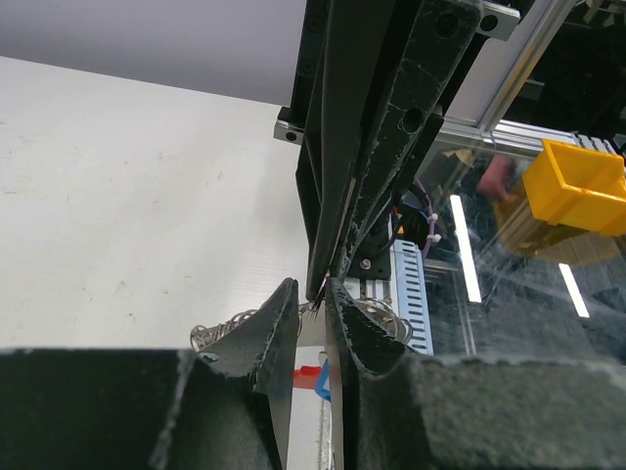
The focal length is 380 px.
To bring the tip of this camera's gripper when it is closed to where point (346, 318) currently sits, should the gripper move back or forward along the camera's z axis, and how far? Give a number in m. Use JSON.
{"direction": "back", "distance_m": 0.049}

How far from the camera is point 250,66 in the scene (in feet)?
2.283

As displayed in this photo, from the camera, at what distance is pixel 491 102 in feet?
2.347

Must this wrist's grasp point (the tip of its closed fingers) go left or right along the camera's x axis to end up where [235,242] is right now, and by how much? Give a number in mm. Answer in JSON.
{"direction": "left", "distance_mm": 100}

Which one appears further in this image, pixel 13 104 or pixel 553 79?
pixel 553 79

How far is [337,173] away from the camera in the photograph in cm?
15.0

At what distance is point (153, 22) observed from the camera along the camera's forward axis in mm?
645

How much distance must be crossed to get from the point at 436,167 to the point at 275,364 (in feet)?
2.090

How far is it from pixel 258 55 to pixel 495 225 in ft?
1.626

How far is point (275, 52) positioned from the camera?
0.676 m

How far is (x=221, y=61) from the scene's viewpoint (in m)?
0.692

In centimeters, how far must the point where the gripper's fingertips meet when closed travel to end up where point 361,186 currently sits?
4.3

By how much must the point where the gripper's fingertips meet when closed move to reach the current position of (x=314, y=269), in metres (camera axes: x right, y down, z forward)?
(0.000, -0.005, 0.007)

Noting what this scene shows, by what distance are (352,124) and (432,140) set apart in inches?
2.16

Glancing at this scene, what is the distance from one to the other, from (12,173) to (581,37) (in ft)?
6.776

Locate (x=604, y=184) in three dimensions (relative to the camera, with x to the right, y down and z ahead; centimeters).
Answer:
(49.9, -9.3, 64.9)

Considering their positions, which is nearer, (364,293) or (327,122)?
(327,122)

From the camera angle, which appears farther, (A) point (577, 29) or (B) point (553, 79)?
(B) point (553, 79)

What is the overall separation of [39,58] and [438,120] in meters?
0.823

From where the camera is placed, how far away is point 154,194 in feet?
1.697

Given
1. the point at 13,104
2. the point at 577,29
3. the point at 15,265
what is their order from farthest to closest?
the point at 577,29 > the point at 13,104 > the point at 15,265

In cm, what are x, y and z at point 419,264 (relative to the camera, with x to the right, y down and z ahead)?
(14.3, 3.5, 51.8)

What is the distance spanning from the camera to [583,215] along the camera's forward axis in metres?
0.586

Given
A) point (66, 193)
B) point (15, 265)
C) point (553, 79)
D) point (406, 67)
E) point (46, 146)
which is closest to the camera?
point (406, 67)

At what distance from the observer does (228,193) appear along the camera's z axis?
1.773 feet

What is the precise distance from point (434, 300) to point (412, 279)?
1.50 inches

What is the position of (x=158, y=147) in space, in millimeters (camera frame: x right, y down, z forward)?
(-232, -137, 574)
